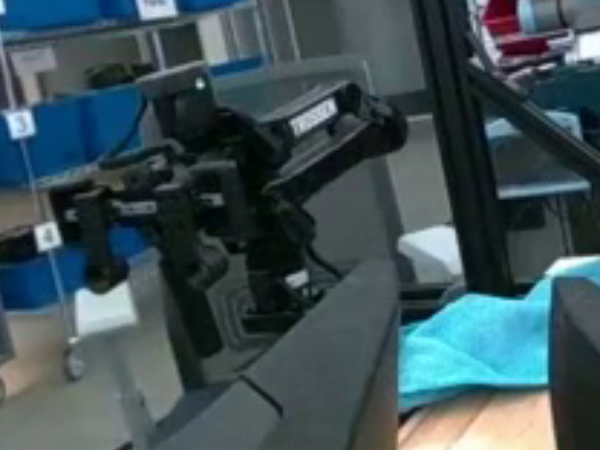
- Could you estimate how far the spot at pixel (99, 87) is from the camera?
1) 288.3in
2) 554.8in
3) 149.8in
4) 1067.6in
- 3
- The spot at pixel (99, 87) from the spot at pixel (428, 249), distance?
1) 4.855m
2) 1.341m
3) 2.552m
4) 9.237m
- 3
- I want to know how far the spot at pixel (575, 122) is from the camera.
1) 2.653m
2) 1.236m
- 1
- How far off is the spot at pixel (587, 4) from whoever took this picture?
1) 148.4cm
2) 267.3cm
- 2
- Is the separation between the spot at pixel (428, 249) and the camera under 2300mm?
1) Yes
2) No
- 1
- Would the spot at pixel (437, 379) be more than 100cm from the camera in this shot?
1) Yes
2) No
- 2
